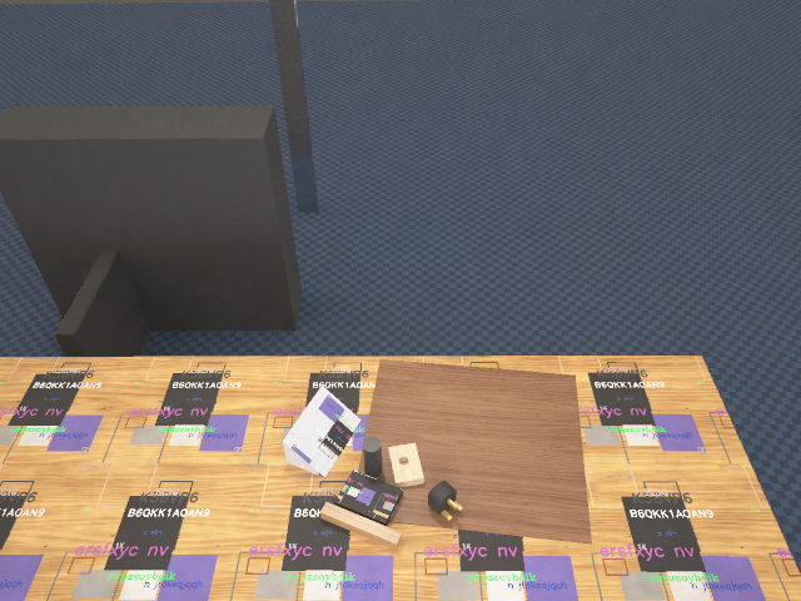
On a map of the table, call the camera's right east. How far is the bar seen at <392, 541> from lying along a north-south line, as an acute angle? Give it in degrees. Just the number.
65

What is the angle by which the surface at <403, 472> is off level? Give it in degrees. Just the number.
0

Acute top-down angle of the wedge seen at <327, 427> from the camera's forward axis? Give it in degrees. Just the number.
25

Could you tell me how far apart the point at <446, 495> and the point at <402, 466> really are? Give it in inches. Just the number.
3.8

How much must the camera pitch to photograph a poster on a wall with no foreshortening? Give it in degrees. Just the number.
42

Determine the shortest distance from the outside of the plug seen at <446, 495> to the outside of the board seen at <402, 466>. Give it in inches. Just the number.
1.3

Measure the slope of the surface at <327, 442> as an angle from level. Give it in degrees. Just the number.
39

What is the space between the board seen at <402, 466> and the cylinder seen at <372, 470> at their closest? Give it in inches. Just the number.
0.5

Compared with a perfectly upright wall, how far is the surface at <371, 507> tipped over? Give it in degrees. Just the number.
90

